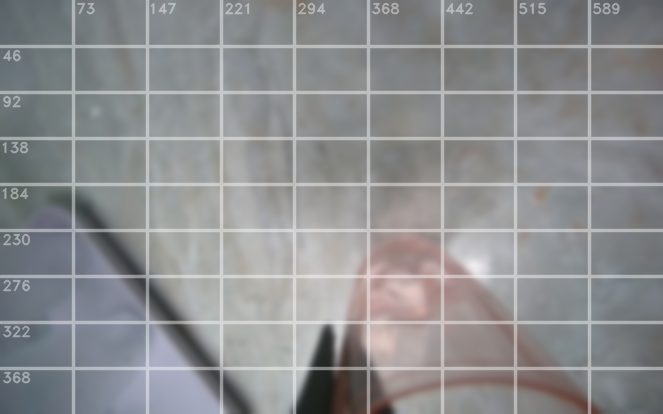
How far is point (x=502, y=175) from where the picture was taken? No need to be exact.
0.14 meters
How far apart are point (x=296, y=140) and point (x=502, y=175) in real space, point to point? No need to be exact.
0.13 meters
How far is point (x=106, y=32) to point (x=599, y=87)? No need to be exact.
0.33 meters
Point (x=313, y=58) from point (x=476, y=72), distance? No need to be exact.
0.10 meters
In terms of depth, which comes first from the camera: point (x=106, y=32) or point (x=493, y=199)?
Point (x=493, y=199)
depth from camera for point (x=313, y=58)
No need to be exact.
0.15 meters
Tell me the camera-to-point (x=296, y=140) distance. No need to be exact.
0.16 meters
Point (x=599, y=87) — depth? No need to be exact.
0.13 meters
